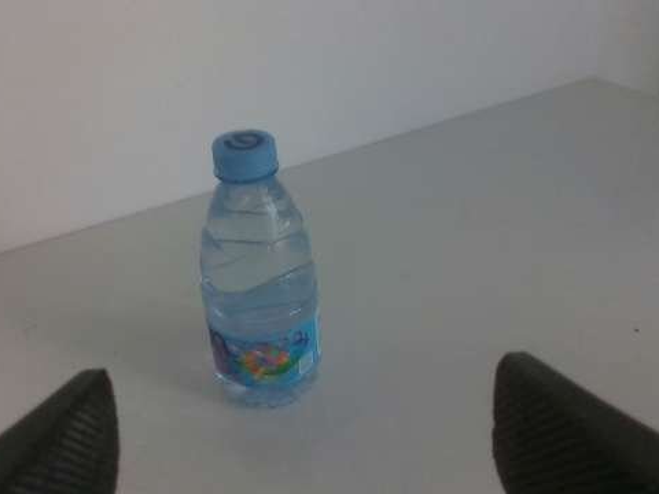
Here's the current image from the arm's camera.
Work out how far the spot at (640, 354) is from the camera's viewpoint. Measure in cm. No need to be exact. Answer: 41
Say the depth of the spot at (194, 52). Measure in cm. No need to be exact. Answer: 54
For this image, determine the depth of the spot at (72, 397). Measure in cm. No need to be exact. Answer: 10
